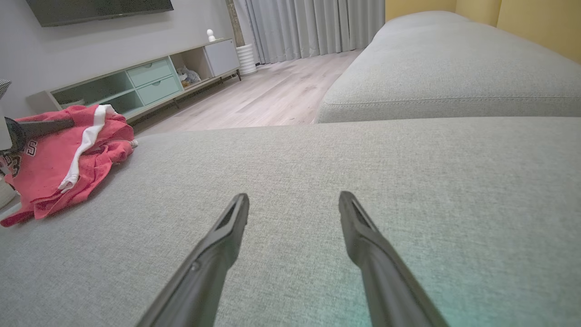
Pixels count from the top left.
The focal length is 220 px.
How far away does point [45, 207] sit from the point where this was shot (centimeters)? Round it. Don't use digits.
Twenty-five centimetres
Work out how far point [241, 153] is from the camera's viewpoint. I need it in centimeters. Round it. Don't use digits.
Twenty-eight centimetres
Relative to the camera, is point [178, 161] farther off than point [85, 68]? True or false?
False
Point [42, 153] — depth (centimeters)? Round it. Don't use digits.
Twenty-eight centimetres
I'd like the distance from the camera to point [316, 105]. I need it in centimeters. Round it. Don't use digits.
One hundred fifty-three centimetres
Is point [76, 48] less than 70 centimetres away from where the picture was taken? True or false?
False
